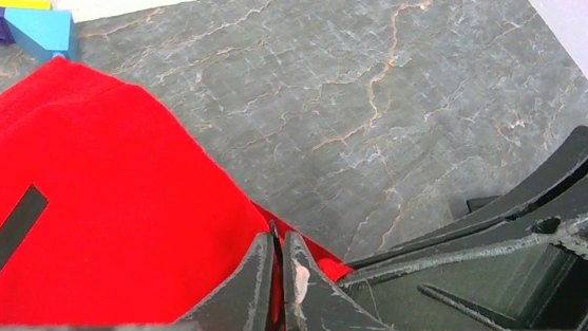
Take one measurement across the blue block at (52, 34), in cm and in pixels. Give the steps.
Actual span: about 4.7 cm
Edges: (13, 34), (76, 34)
Apparent span = 76 - 13 = 63 px
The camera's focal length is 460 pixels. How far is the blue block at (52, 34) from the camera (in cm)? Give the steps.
Distance from the camera = focal length * actual span / apparent span = 460 * 4.7 / 63 = 34.3 cm
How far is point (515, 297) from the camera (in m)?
0.158
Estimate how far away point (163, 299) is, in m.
0.311
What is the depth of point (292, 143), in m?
0.396
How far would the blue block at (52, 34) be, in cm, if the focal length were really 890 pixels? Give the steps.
Distance from the camera = focal length * actual span / apparent span = 890 * 4.7 / 63 = 66.4 cm
